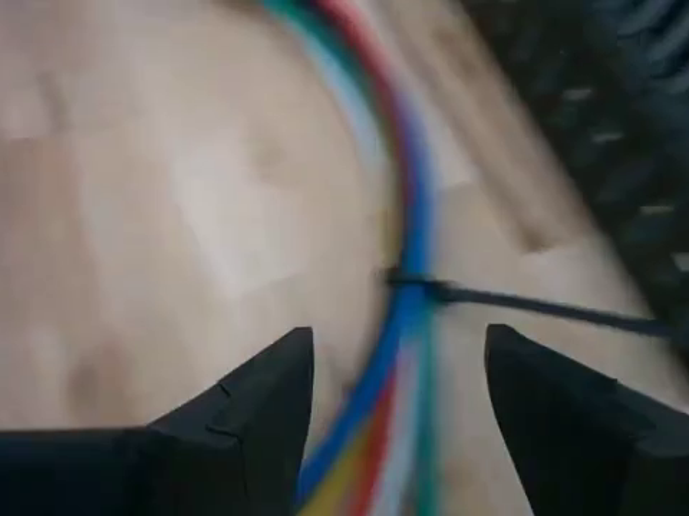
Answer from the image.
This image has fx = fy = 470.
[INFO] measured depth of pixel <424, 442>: 5 inches
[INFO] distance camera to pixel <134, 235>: 5 inches
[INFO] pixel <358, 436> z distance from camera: 5 inches
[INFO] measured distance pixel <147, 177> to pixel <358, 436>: 4 inches
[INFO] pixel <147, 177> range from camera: 6 inches
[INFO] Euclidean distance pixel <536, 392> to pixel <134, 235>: 4 inches
